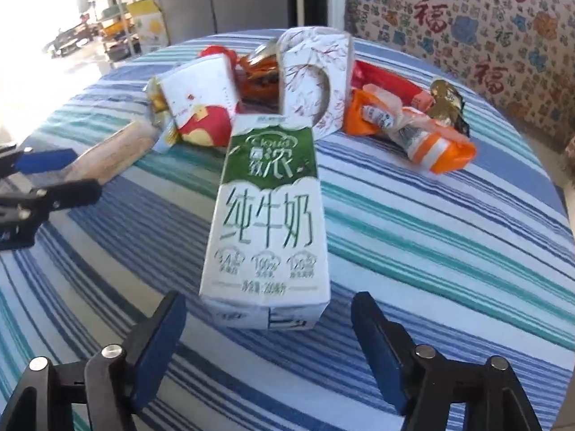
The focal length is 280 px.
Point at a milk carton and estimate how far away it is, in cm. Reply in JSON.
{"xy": [265, 275], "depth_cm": 10.4}
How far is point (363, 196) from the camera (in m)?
0.176
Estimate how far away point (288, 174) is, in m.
0.133
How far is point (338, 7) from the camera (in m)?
0.719
